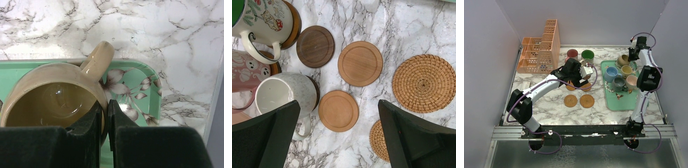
Query: What distance is pixel (158, 97) from the camera at?
a. 4 cm
b. 19 cm
c. 9 cm
Result: b
Query: What distance is pixel (100, 52) from the camera at?
a. 9 cm
b. 13 cm
Result: b
Query: What distance is pixel (182, 108) from the camera at?
a. 11 cm
b. 80 cm
c. 22 cm
d. 42 cm
Result: c
